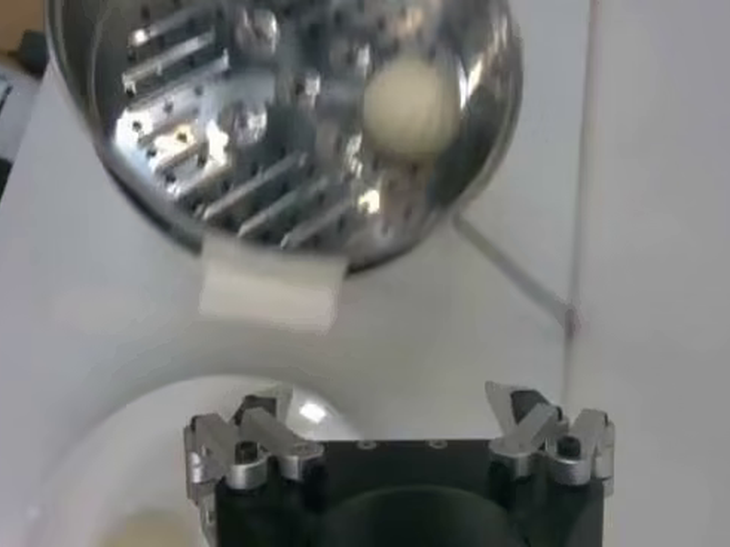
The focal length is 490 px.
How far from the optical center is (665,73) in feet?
1.743

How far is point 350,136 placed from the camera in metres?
0.371

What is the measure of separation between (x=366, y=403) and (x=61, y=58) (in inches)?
14.68

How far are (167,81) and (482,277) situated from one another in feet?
1.204

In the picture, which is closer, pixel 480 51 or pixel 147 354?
pixel 480 51

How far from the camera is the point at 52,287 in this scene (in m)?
0.444

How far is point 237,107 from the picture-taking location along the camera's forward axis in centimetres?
36.0

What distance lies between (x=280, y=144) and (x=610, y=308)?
38.4 centimetres

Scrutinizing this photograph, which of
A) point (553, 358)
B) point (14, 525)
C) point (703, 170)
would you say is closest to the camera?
point (14, 525)

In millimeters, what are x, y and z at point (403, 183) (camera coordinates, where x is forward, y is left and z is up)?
(372, -29, 68)

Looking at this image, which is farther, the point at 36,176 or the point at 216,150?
the point at 36,176

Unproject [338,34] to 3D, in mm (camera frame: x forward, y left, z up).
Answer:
(382, 21, 185)

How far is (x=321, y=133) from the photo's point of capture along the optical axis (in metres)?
0.368

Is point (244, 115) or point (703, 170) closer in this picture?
point (244, 115)

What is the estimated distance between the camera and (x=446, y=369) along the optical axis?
52.0cm

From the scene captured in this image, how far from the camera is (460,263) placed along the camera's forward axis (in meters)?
0.547

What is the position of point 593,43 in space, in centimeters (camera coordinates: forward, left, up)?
(65.4, -30.7, 30.7)

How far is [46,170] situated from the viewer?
463 millimetres

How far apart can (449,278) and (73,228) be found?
37.9 cm

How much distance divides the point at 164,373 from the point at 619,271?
47.2 cm

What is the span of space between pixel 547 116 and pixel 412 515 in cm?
59.3

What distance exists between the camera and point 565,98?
0.626m

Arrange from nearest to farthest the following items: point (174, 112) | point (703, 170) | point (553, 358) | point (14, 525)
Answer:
point (174, 112)
point (14, 525)
point (703, 170)
point (553, 358)
